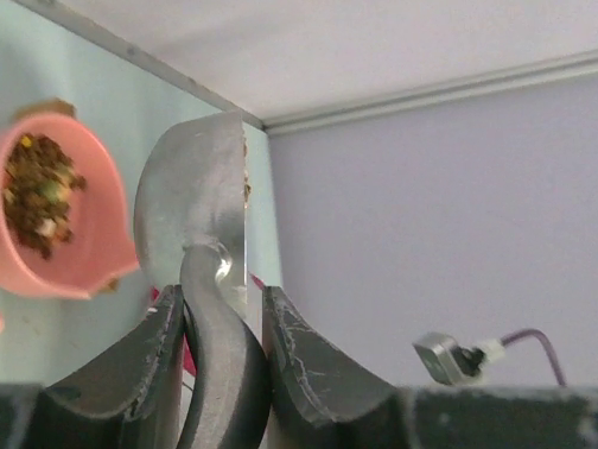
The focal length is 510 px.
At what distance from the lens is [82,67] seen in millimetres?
454

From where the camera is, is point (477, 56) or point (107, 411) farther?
point (477, 56)

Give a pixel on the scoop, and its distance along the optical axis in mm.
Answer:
(196, 191), 167 mm

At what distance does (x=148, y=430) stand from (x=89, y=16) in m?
0.50

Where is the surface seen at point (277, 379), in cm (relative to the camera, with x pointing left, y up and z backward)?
(0.5, -3.1, -10.1)

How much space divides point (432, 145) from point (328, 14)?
40.0 centimetres

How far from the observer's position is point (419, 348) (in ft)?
1.59

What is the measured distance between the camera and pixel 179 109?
0.63 metres

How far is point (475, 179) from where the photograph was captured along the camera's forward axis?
0.88 metres

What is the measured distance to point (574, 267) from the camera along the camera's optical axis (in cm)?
83.5

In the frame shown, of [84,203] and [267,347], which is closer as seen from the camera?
[267,347]

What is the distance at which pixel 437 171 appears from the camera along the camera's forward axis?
0.90 meters

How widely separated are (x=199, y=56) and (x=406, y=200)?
0.45m

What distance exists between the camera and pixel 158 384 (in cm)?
7.8

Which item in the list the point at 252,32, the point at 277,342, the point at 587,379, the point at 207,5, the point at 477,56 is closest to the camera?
the point at 277,342

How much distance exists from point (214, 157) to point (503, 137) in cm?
78.8

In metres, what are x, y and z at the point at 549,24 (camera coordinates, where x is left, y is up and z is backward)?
(-0.313, 0.252, -0.690)

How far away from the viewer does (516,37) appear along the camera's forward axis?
2.348 feet
